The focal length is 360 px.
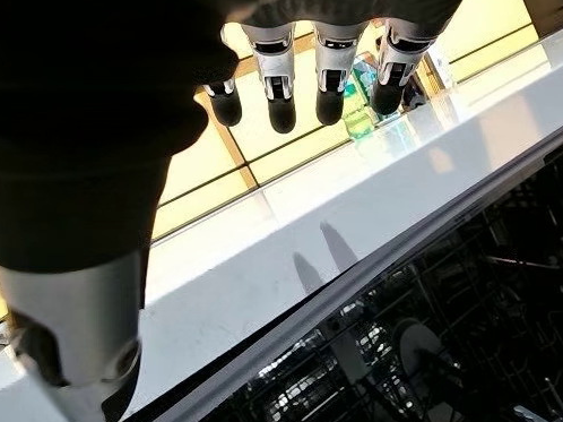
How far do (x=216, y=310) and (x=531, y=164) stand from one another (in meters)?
0.317

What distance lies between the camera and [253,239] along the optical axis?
167 millimetres

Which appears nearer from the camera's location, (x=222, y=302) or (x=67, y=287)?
(x=67, y=287)

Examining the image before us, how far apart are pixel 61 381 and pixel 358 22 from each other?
10.5 centimetres

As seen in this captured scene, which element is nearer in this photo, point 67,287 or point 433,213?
point 67,287

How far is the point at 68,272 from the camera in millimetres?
61

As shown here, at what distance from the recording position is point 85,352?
0.072 metres

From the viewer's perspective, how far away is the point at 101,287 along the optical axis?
6.6 cm

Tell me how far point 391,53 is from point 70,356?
0.140 meters

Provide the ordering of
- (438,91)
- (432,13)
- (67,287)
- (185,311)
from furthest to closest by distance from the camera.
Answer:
(438,91) > (185,311) > (432,13) > (67,287)

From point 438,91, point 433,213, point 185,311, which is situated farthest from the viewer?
point 438,91

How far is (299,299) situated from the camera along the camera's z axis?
17.0cm

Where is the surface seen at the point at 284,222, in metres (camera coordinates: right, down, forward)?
(0.001, 0.005, 0.173)

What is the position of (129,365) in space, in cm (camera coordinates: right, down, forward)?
(-3.4, 3.5, 8.3)

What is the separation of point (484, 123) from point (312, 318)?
15.7 centimetres

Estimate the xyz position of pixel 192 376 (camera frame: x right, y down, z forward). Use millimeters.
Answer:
(-38, 71, 156)

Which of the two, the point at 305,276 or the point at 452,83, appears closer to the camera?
the point at 305,276

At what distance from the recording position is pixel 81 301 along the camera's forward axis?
0.066 meters

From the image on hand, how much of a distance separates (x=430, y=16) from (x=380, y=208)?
0.361 feet

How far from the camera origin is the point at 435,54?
0.888 meters

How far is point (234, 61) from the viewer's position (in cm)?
6.6

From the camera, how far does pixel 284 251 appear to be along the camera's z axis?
168 millimetres
